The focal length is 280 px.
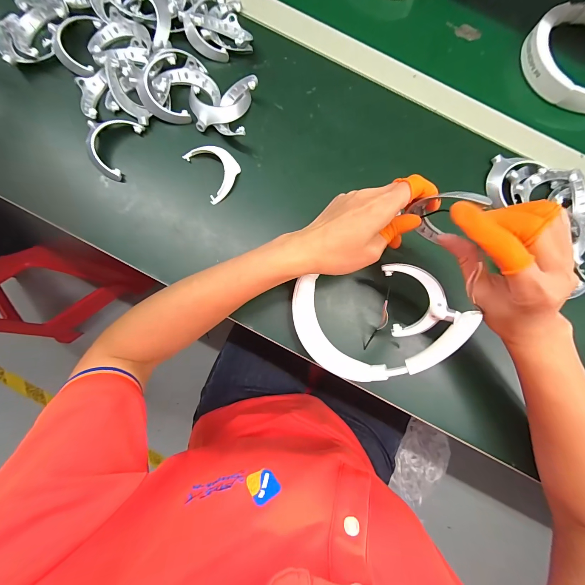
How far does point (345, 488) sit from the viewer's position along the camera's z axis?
0.762 feet

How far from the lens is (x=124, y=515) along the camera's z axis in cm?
17.4

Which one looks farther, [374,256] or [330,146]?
[330,146]

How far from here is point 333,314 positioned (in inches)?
13.01

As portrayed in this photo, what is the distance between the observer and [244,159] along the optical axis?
33.4 cm

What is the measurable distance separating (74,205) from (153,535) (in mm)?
515

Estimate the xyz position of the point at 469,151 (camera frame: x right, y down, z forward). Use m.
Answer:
(0.224, -0.178, 0.343)

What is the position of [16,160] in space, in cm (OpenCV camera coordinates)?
(-38.0, -18.2, 38.6)

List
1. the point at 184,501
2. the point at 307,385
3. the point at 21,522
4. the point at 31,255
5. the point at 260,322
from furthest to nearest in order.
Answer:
the point at 31,255
the point at 307,385
the point at 260,322
the point at 184,501
the point at 21,522

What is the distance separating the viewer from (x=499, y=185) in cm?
32.5

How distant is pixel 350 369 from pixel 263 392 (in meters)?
0.27

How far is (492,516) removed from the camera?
3.042 feet

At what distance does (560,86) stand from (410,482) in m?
0.97

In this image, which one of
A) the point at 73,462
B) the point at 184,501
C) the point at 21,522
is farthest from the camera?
the point at 184,501

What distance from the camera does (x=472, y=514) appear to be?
3.143 ft

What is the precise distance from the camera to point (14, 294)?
0.96 meters

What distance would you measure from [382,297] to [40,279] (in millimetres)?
1189

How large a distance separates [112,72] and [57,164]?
208mm

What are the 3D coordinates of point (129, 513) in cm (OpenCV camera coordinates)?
(-10.2, 13.9, 17.7)

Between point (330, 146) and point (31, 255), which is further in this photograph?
point (31, 255)

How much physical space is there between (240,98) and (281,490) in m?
0.41

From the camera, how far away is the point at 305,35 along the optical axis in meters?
0.36

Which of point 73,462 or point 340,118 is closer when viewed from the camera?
point 73,462
